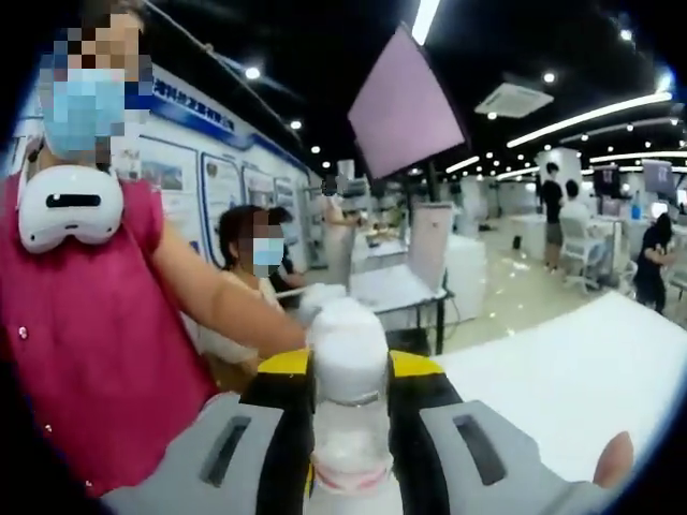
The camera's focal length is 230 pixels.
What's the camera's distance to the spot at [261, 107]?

8.2 feet, roughly.

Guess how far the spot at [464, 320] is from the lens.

6.3 feet from the camera.

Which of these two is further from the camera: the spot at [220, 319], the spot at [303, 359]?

The spot at [220, 319] is the more distant one.

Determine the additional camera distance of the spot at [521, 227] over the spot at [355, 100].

The spot at [521, 227] is farther by 9.5 feet.

